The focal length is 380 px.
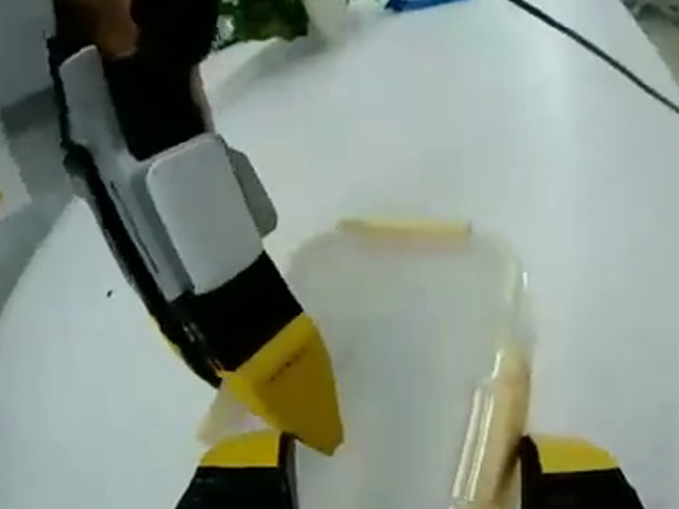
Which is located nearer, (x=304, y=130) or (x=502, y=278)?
(x=502, y=278)

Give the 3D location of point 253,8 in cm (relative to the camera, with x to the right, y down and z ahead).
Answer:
(-16.9, -43.0, 56.7)

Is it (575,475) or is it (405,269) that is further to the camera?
(405,269)

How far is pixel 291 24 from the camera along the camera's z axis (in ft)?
1.96

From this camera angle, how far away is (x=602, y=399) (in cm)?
14.4

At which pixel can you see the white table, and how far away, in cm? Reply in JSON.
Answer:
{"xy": [537, 152], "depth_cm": 26.2}

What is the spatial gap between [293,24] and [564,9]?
45.8cm

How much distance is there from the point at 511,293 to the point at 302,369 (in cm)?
15.2

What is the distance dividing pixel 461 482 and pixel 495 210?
17.5 centimetres

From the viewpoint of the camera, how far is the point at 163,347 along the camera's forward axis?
30.2cm

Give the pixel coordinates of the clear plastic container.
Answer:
(401, 347)

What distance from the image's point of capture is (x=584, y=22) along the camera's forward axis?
1.256 ft

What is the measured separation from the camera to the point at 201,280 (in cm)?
8.0

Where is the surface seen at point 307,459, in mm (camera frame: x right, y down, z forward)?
(-21, 113, 193)

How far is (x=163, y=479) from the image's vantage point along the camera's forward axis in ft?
0.72

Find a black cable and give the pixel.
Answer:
(569, 33)

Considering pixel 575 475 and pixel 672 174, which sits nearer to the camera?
pixel 575 475

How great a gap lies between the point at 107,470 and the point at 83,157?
280 mm

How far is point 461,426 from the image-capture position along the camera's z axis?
17.0 cm

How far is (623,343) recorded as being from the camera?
15.4 cm
